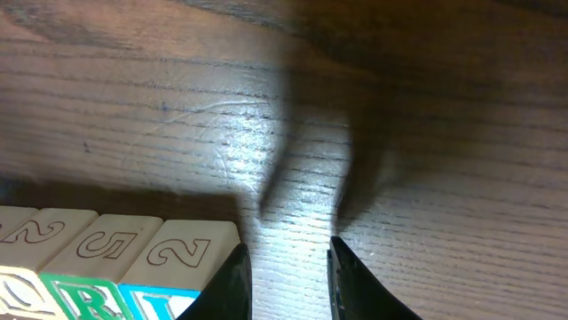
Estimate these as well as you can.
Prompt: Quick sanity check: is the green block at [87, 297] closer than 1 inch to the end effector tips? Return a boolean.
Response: false

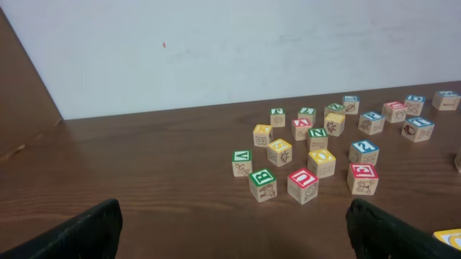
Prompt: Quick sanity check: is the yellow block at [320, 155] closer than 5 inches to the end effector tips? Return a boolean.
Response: false

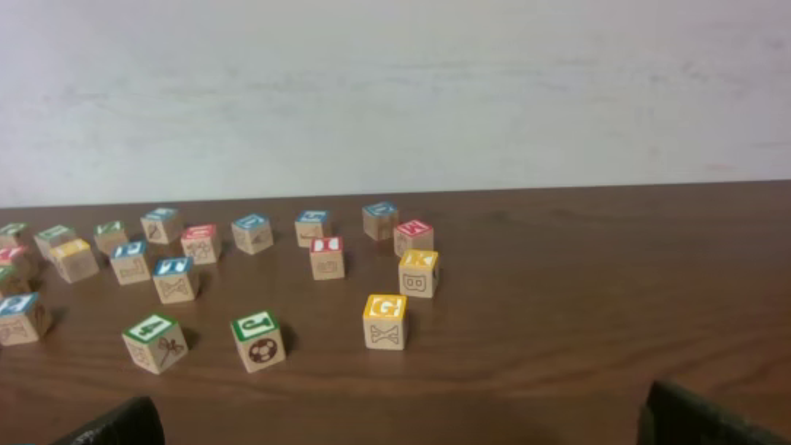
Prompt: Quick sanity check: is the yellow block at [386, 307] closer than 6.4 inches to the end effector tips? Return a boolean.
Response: false

